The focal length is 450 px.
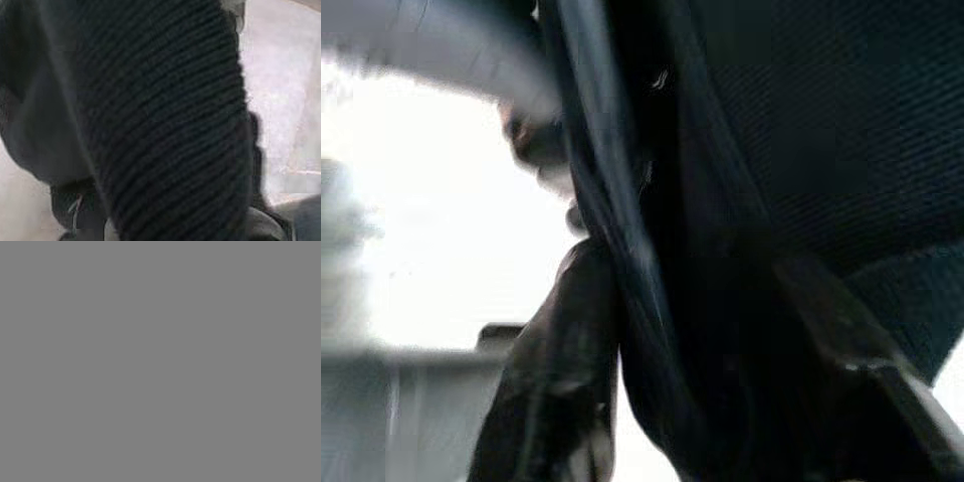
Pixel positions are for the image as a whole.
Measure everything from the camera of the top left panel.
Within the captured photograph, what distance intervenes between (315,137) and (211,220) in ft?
2.93

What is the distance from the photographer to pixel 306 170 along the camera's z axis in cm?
87.8

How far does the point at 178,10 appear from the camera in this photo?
0.06 m

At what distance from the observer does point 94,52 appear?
0.07 meters

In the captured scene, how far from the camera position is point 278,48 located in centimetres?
92.7

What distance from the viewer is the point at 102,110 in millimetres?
63

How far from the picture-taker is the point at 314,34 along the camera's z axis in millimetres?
951

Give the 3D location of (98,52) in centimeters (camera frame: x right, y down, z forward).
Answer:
(-0.9, -0.9, 6.4)

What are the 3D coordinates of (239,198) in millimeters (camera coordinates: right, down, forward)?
(11, 11, 61)

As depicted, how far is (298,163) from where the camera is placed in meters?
0.88

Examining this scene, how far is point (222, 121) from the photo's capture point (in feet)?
0.20

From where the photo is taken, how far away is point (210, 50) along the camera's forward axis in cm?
6.3

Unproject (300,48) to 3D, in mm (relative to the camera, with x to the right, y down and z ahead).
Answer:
(282, -142, 937)
